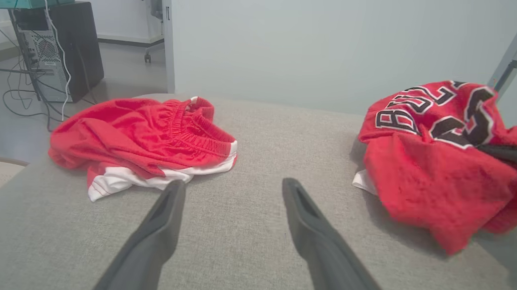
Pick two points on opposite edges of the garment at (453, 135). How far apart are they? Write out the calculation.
Real span ~ 17.0 cm
Edge pixels: (431, 83), (493, 232)
Apparent span = sqrt((493 - 431)**2 + (232 - 83)**2) = 161 px
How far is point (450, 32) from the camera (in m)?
0.622
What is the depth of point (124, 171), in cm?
24.7
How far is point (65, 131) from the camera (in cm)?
30.6
